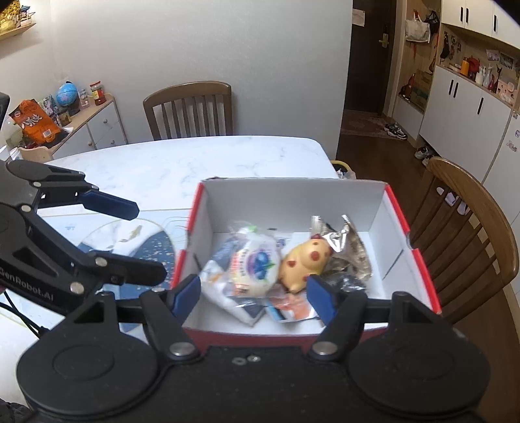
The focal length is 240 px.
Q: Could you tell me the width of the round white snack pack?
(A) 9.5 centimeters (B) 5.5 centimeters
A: (B)
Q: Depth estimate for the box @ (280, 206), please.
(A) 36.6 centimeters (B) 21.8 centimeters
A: (A)
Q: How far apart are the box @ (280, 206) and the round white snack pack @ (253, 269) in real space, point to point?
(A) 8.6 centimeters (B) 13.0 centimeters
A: (B)
